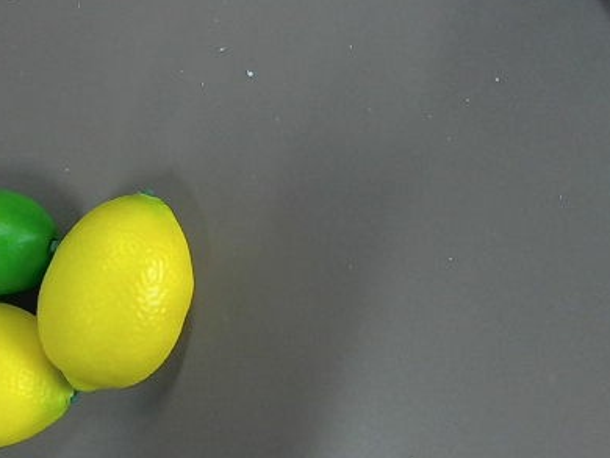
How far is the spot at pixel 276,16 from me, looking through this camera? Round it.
Roughly 0.36 meters from the viewpoint.
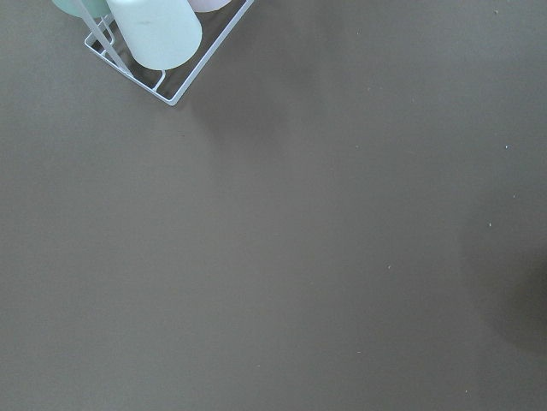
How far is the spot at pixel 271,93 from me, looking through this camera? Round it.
Roughly 0.48 meters from the viewpoint.
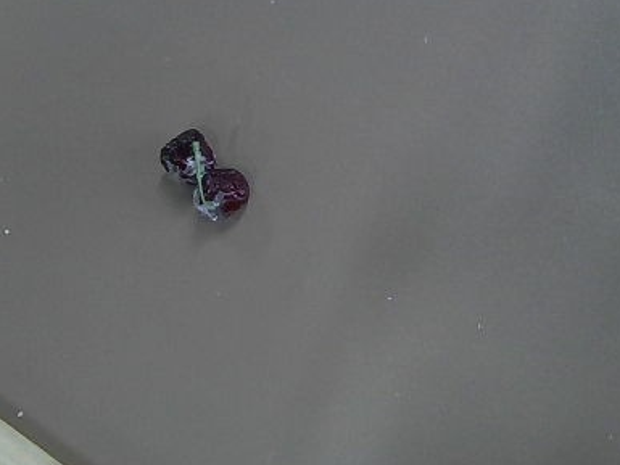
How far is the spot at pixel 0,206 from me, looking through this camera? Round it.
Roughly 0.41 meters from the viewpoint.
